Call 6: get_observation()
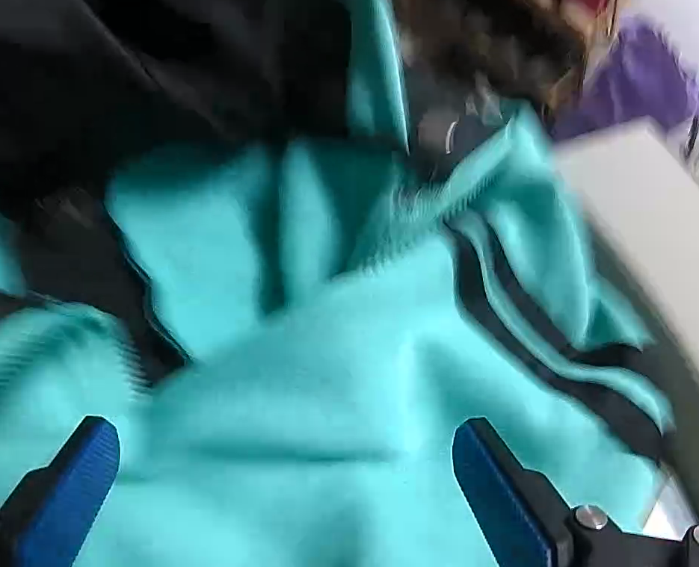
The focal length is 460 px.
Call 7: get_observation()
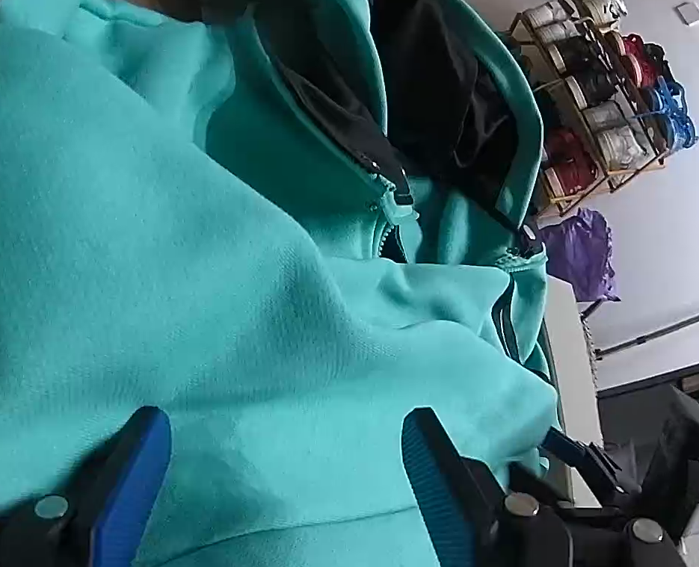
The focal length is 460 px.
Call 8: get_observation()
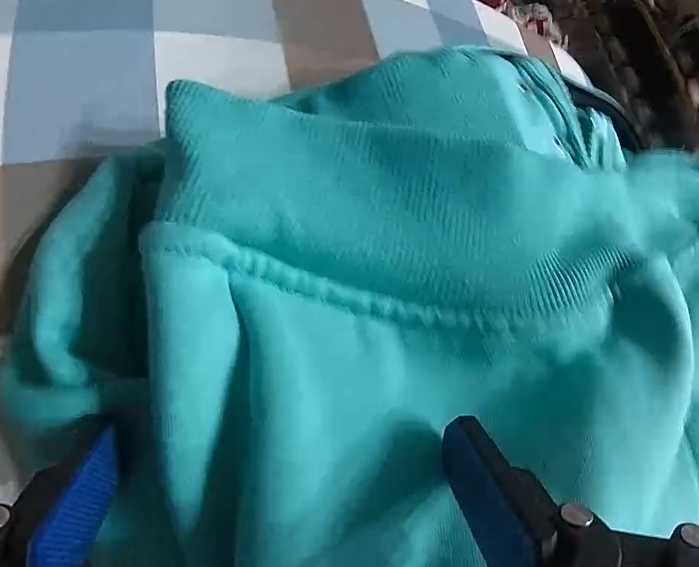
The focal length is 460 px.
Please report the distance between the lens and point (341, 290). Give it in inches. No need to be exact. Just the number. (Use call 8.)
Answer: 4
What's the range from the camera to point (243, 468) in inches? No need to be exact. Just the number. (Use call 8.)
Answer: 4
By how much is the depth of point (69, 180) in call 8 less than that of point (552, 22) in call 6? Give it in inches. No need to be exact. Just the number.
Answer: 33
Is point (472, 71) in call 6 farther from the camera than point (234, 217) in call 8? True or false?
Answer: True.
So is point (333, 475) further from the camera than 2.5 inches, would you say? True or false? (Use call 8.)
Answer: True.
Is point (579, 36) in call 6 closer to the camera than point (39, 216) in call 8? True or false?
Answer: False.
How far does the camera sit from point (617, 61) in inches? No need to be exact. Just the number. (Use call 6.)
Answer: 33
